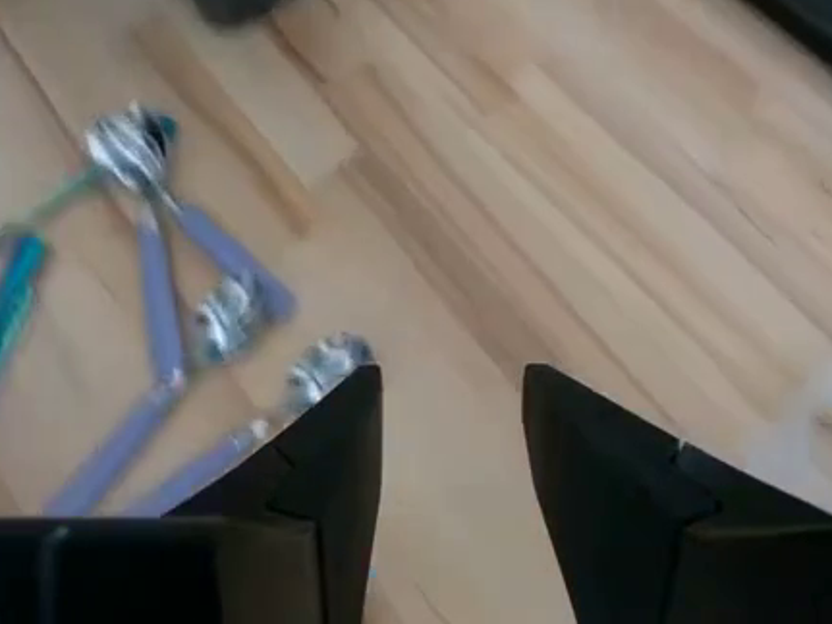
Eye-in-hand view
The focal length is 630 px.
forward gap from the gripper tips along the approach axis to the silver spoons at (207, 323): 0.209 meters
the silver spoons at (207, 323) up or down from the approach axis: down
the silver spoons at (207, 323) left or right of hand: left
